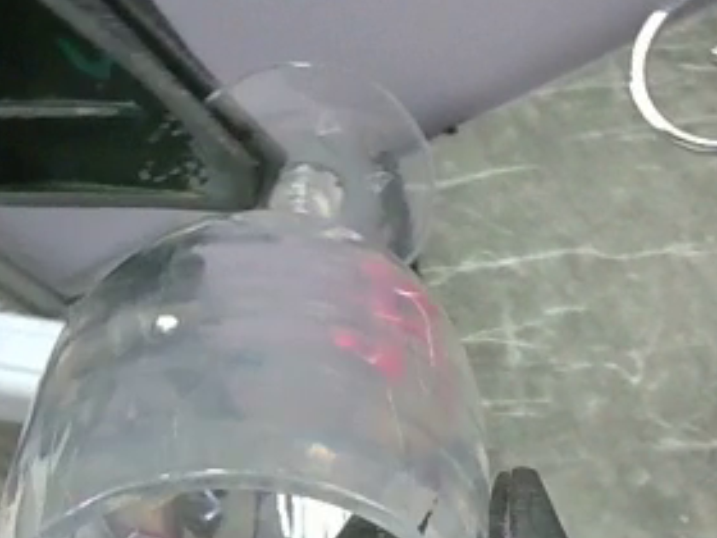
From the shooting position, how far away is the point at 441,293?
27.42 inches

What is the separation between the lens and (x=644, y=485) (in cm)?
54.8

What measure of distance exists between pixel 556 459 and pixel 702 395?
3.70 inches

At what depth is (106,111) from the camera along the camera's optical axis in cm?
26.3

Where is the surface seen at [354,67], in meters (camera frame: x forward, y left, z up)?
(0.769, 0.000, 0.147)

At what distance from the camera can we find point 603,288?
63.2 centimetres

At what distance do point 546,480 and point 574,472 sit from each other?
0.018m

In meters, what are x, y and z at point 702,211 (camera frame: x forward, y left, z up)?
(0.624, -0.219, 0.037)

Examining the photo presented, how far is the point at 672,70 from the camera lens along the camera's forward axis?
69.8 centimetres

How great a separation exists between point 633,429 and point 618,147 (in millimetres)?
213

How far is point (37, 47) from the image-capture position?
0.870 feet

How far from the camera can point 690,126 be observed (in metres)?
0.664

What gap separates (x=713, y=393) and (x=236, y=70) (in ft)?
1.349

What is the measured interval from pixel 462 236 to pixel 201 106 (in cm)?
46.6

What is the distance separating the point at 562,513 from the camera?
1.855 feet

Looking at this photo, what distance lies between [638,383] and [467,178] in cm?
22.5

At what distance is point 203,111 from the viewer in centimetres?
26.3

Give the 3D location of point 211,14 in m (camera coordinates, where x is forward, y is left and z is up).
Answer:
(0.720, 0.097, 0.171)
